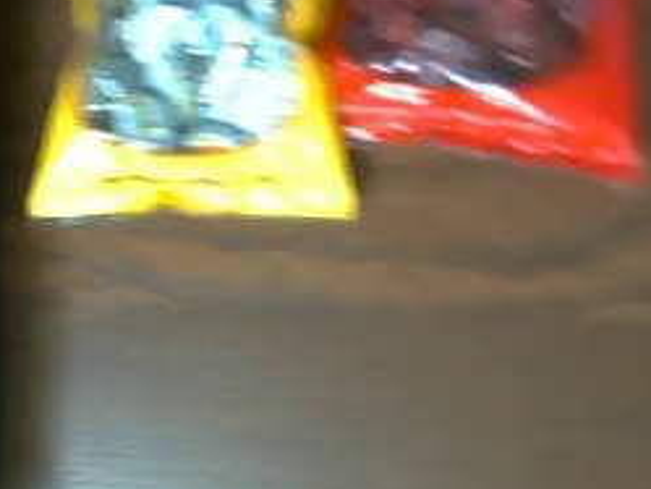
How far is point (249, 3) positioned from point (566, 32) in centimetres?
9.9

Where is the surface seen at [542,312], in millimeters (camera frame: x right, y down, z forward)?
(71, 23, 299)

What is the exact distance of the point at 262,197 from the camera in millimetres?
290

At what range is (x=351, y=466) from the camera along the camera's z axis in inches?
11.79

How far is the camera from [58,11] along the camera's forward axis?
12.83 inches

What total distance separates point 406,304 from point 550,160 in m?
0.07

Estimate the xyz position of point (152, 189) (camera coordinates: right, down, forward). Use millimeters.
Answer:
(-61, -19, 292)

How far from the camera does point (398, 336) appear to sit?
11.90 inches

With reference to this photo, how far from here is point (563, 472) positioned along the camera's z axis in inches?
11.55

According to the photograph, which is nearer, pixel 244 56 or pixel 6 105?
pixel 244 56

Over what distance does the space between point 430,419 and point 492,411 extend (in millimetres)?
21

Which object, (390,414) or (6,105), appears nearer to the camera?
(390,414)

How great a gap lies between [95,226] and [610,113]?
180 mm

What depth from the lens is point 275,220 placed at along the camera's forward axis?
0.31m

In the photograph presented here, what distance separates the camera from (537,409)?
0.30 meters

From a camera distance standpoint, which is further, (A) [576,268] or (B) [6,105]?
(B) [6,105]

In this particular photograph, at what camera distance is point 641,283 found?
29.7cm

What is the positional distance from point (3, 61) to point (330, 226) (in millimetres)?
146

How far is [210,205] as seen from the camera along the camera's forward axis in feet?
0.96

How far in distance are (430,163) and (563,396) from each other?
0.09 meters

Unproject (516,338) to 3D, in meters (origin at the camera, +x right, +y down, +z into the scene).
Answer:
(0.063, 0.032, 0.299)
